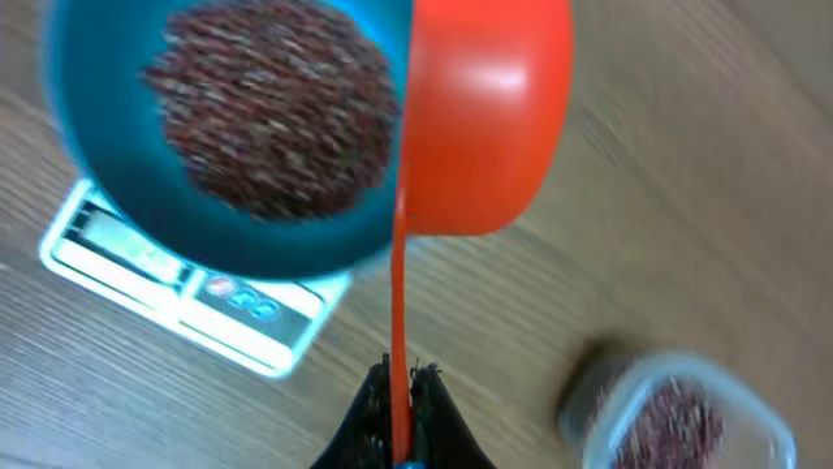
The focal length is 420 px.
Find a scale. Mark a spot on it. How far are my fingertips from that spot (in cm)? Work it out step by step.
Where the fingertips would meet: at (411, 388), depth ≈ 9.5 cm
Scale: at (253, 319), depth ≈ 25.3 cm
Ahead = object depth - fingertip depth = 25.3 - 9.5 = 15.8 cm
Right of the fingertips ≈ -9.5 cm
Down from the fingertips ≈ 1.7 cm
Distance = √(ahead² + right² + down²) = √(15.8² + (-9.5)² + 1.7²) = 18.5 cm
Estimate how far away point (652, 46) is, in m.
0.326
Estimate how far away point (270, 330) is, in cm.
25.5
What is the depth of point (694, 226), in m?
0.349
